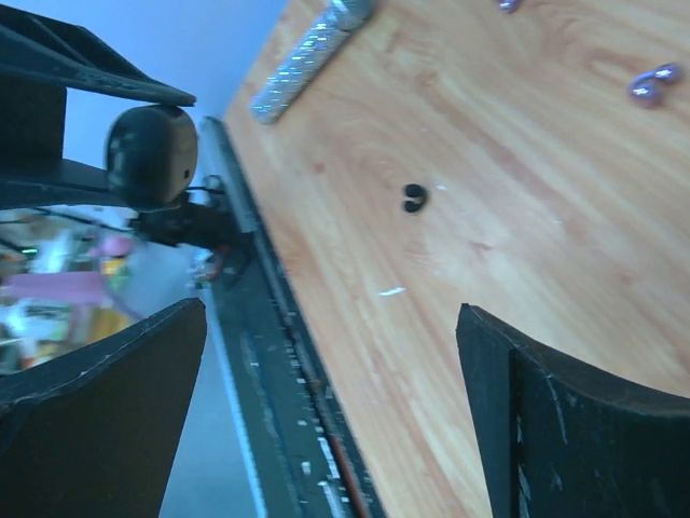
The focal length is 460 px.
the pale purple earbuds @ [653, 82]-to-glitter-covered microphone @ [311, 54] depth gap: 29.4 cm
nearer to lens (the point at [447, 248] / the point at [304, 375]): the point at [447, 248]
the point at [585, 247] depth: 31.0 cm
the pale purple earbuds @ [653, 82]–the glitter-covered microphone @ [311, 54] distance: 41.0 cm
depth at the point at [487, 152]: 38.8 cm
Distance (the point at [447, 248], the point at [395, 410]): 14.6 cm
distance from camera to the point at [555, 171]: 33.8 cm
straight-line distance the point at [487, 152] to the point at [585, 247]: 12.0 cm
